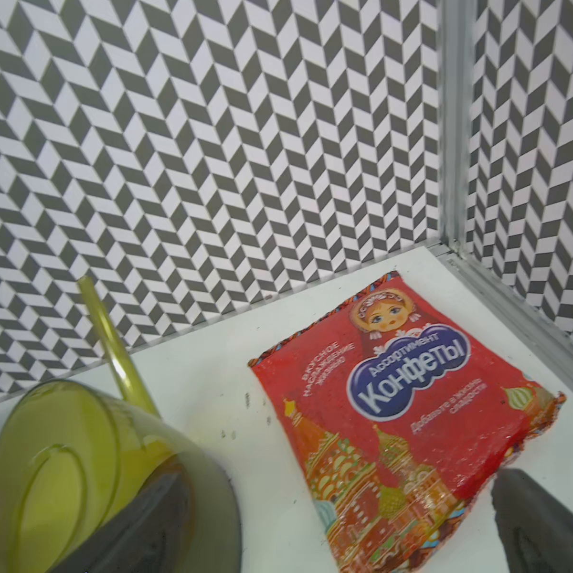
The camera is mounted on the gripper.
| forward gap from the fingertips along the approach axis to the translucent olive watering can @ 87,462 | 5.7 cm |
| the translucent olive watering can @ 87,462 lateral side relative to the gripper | left |
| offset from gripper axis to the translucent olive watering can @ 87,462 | left 13.3 cm; down 6.6 cm |
